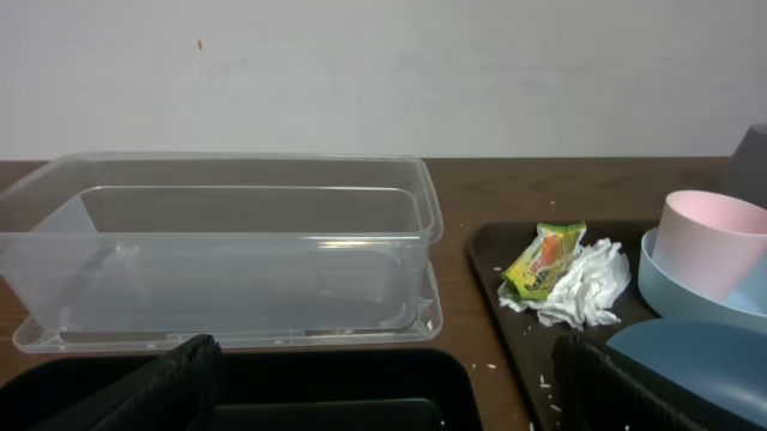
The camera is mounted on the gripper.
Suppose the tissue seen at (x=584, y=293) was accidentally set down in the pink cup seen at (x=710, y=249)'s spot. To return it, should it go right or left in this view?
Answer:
left
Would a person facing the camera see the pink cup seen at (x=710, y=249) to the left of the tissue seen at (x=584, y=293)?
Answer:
yes
